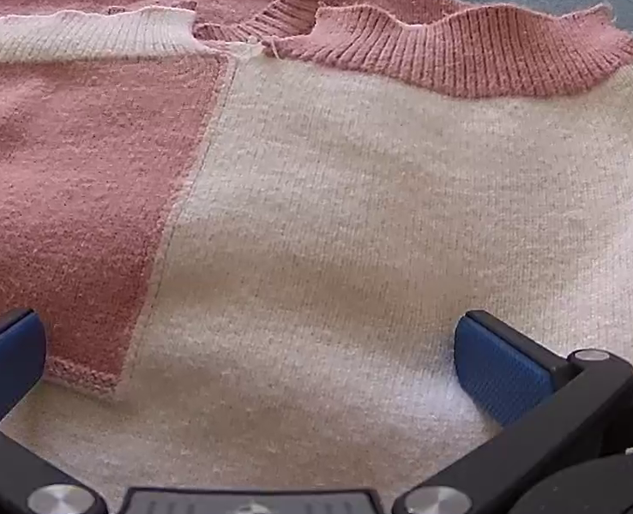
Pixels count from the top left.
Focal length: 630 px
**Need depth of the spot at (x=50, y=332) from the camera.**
0.151 meters

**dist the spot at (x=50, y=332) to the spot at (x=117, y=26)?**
0.131 meters

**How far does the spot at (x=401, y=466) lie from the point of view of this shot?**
0.133 meters

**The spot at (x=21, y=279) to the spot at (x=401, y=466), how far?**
0.106 meters

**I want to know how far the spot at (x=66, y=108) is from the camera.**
0.200 meters

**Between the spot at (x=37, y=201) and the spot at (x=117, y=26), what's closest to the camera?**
The spot at (x=37, y=201)

